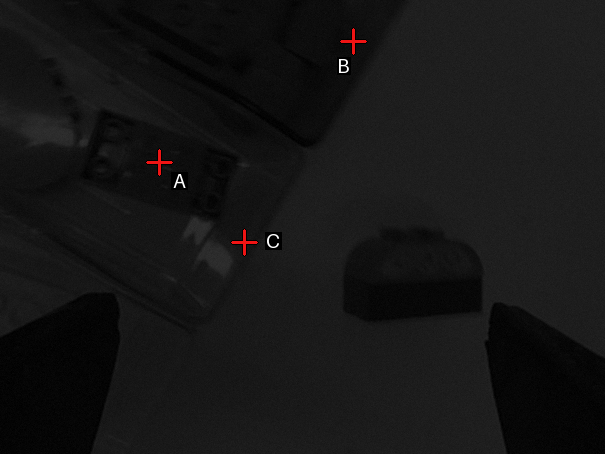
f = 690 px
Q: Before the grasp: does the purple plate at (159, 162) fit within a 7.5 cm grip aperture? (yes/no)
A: yes
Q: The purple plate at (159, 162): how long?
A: roughly 6.2 cm
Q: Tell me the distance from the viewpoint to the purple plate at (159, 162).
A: roughly 28.9 cm
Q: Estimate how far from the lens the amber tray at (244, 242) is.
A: roughly 26.8 cm
